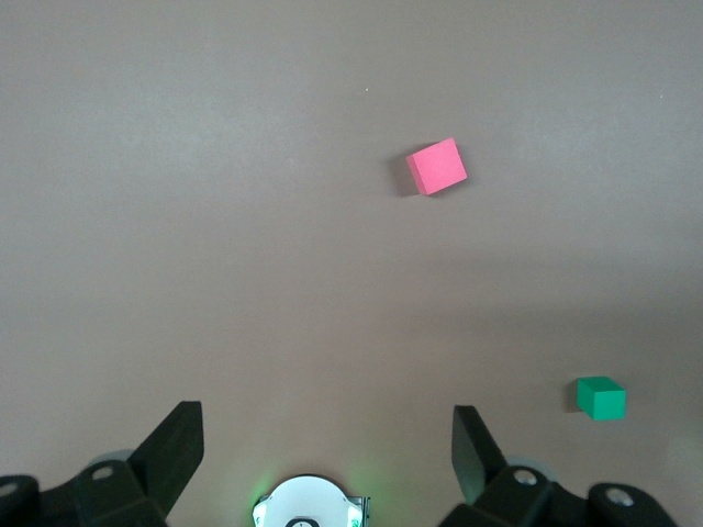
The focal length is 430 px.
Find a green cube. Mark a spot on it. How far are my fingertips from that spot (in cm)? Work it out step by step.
Where the fingertips would meet: at (328, 429), depth ≈ 16.4 cm
Green cube: at (599, 395), depth ≈ 65.3 cm
Ahead = object depth - fingertip depth = 65.3 - 16.4 = 48.9 cm
Right of the fingertips ≈ 38.8 cm
Down from the fingertips ≈ 13.5 cm
Total distance = √(ahead² + right² + down²) = √(48.9² + 38.8² + 13.5²) = 63.9 cm
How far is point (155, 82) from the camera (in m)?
0.608
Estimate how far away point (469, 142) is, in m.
0.630
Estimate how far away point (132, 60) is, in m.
0.602
